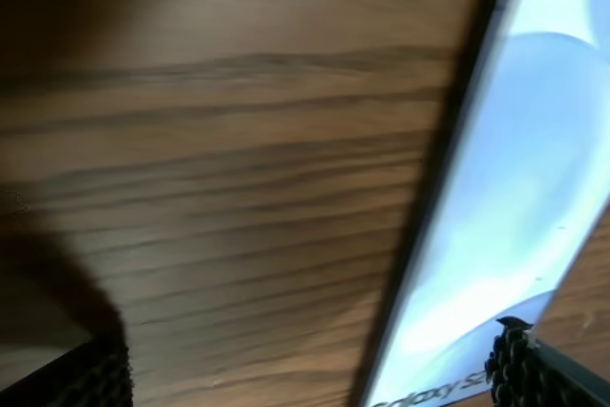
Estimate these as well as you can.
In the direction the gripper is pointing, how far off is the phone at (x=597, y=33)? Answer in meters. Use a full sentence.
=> In the gripper's forward direction, the gap from the tips to the phone at (x=597, y=33) measures 0.029 m.
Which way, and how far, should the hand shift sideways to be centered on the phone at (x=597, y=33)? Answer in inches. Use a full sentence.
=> The lateral move that lines the hand up with the phone at (x=597, y=33) is 2.6 in to the right.
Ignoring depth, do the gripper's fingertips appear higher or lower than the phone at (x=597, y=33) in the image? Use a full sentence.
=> In the image, the gripper's fingertips appear lower than the phone at (x=597, y=33).
